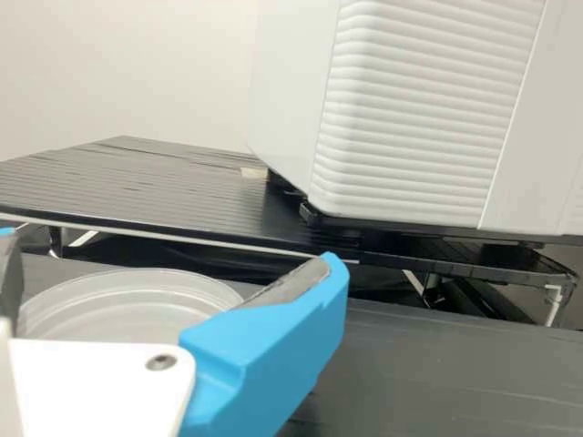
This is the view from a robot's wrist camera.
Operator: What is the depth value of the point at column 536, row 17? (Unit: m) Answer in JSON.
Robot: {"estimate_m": 0.27}
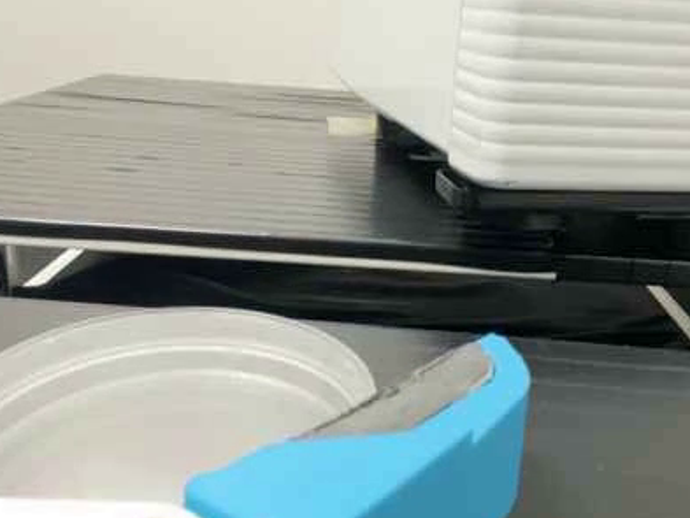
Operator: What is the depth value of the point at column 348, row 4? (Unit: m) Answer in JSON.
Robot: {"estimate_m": 0.53}
